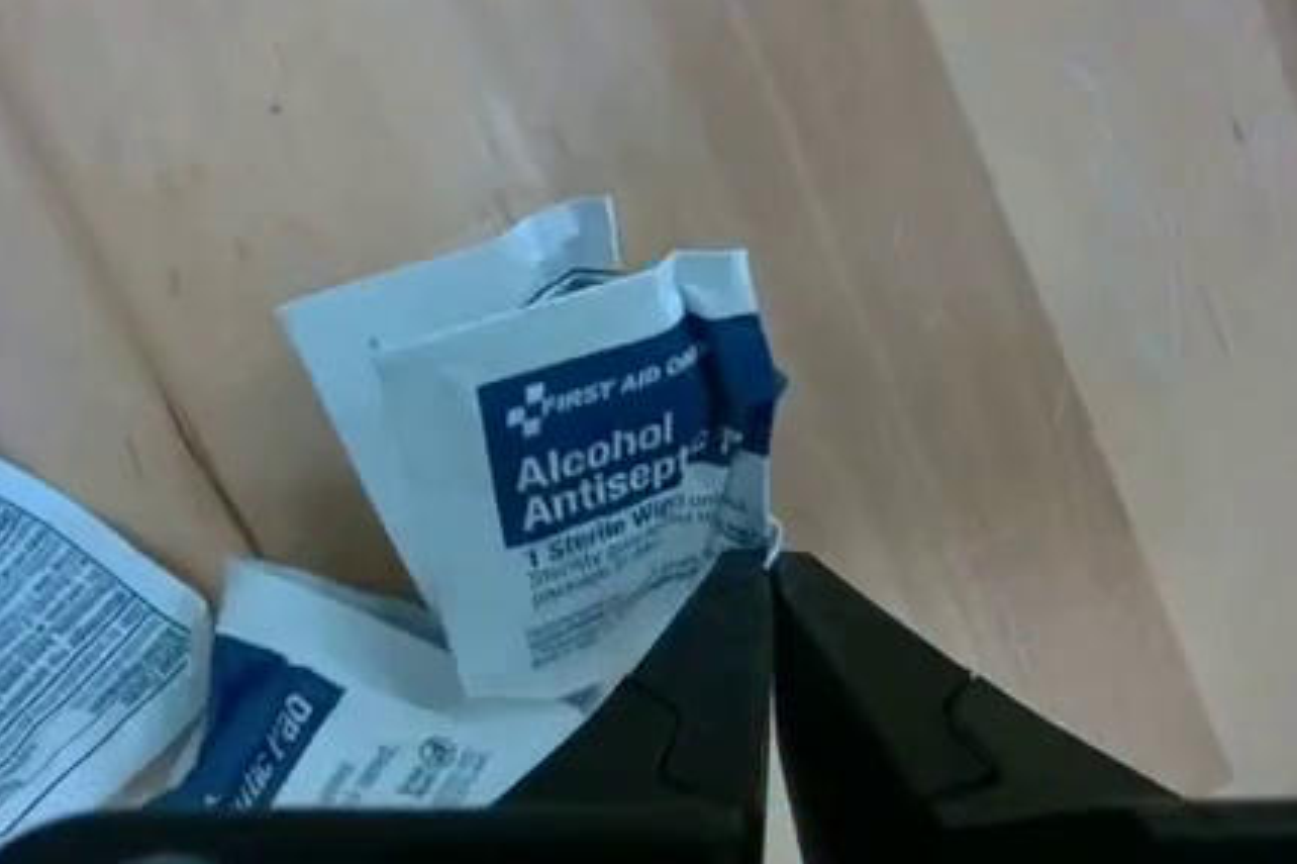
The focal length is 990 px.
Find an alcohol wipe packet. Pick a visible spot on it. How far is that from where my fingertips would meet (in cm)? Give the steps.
Where the fingertips would meet: at (793, 601), depth ≈ 10.9 cm
Alcohol wipe packet: at (574, 392), depth ≈ 10.2 cm
Ahead = object depth − fingertip depth = 10.2 − 10.9 = -0.7 cm
Right of the fingertips ≈ -2.3 cm
Down from the fingertips ≈ -2.3 cm
Distance = √(ahead² + right² + down²) = √((-0.7)² + (-2.3)² + (-2.3)²) = 3.3 cm
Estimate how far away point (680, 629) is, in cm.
8.4
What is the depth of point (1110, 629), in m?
0.12
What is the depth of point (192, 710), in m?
0.12
